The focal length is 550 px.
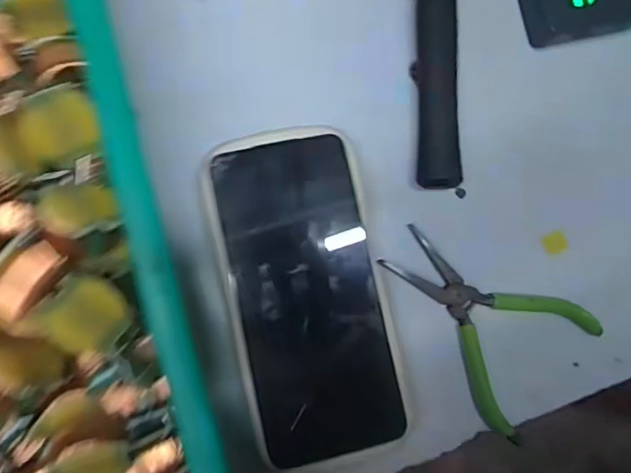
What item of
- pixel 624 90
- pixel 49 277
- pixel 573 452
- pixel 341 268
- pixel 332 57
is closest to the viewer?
pixel 49 277

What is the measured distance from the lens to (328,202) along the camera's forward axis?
0.908 ft

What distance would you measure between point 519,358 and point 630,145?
15.7cm

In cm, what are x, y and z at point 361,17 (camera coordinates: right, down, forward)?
(2.6, -12.1, 30.4)

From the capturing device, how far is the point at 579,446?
4.425 feet

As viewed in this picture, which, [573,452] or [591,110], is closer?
[591,110]

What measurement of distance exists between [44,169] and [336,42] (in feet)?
0.556

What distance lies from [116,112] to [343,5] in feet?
0.504

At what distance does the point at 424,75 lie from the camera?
0.294 m

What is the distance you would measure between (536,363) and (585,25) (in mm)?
192

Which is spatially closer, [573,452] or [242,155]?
[242,155]

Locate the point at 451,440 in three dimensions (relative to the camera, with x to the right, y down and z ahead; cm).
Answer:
(7.3, 10.9, 29.5)

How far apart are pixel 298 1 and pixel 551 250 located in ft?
0.638

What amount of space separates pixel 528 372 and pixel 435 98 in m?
0.169

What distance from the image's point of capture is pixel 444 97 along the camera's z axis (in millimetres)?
292

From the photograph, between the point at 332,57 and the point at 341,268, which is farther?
the point at 332,57

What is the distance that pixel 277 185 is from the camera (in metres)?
0.279

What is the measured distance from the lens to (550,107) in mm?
390

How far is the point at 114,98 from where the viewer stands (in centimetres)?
21.0

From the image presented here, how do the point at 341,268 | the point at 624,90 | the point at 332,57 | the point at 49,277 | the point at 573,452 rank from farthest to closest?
the point at 573,452 → the point at 624,90 → the point at 332,57 → the point at 341,268 → the point at 49,277

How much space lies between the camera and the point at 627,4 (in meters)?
0.298

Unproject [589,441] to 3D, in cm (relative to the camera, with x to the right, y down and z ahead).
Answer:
(65.4, 48.9, 131.7)

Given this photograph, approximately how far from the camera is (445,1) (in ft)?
0.962
